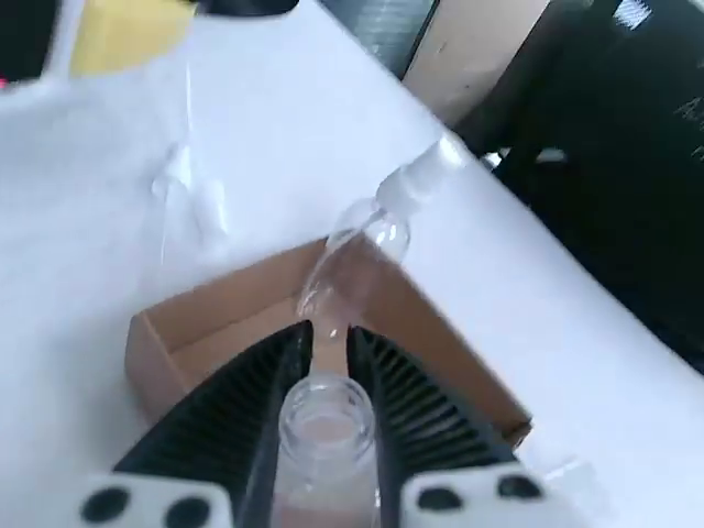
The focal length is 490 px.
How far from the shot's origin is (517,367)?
1.172 feet

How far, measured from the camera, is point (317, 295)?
32.3 cm

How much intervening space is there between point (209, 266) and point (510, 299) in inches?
9.24

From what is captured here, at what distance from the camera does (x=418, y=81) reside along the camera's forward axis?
114.5 centimetres

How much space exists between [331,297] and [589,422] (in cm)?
20.3

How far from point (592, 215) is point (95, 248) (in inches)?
20.49

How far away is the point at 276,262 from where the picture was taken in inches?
10.81

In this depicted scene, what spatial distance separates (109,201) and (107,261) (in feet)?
0.15

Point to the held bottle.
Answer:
(322, 435)

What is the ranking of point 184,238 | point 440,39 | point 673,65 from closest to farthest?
point 184,238 → point 673,65 → point 440,39

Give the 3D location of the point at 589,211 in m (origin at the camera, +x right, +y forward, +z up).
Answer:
(0.267, 0.586, 0.062)

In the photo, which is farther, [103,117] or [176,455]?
[103,117]

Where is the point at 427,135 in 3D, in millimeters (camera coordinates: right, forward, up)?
(67, 506, 131)

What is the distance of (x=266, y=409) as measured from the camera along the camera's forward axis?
9.9cm

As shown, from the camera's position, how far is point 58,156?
0.31 metres

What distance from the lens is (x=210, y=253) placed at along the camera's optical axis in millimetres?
315

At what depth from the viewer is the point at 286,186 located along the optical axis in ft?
1.25

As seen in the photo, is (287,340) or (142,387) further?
(142,387)
